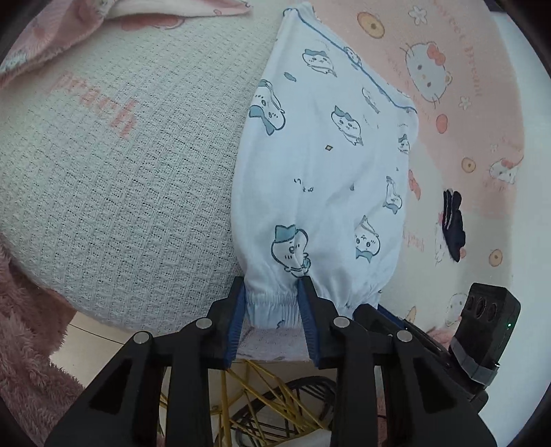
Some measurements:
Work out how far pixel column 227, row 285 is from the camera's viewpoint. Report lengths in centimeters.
~11.4 centimeters
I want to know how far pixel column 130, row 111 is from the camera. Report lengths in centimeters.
~8.7 centimeters
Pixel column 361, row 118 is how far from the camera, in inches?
~6.8 inches
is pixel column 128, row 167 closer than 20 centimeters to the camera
Yes
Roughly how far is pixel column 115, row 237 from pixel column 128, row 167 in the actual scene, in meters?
~0.037 meters
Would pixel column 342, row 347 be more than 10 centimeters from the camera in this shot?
No
